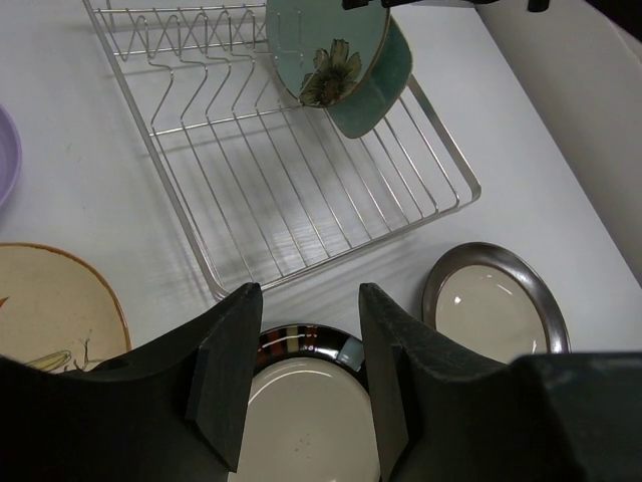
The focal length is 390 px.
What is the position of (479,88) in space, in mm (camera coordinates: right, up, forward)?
(273, 276, 682)

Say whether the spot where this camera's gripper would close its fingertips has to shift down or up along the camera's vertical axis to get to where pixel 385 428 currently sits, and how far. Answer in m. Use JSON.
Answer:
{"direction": "down", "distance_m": 0.026}

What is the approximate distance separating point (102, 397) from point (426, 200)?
0.528 meters

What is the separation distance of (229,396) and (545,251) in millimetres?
608

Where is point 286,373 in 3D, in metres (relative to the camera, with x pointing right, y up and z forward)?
(-0.036, -0.122, 0.377)

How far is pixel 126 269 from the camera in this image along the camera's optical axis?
1.218 ft

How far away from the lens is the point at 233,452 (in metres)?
0.105

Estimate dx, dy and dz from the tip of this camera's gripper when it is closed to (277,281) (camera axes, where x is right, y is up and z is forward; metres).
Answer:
(-0.042, -0.020, 0.252)

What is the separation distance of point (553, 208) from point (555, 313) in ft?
0.683

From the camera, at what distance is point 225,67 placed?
499 millimetres

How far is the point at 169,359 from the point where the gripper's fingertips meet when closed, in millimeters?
78

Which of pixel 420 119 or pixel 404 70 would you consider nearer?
pixel 404 70

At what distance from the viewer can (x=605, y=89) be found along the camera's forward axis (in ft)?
2.165

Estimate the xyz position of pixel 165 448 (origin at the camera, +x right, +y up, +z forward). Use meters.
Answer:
(-0.026, -0.033, 0.065)

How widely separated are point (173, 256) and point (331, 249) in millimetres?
173

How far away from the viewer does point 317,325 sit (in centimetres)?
39.5

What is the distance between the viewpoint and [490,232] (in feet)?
1.846

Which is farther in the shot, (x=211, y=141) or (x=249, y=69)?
(x=249, y=69)

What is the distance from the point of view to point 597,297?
1.955 ft

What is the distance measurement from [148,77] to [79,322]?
0.289 m

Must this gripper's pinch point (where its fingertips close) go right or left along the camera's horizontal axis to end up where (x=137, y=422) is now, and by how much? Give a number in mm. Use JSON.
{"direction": "left", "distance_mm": 20}

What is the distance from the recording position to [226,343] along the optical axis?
0.098m

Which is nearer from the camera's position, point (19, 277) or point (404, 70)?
point (19, 277)

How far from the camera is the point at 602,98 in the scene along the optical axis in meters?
0.666

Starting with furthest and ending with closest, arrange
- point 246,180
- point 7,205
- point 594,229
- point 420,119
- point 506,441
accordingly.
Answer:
point 594,229
point 420,119
point 246,180
point 7,205
point 506,441

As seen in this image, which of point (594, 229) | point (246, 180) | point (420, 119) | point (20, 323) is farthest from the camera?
point (594, 229)

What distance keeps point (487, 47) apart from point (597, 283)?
472mm
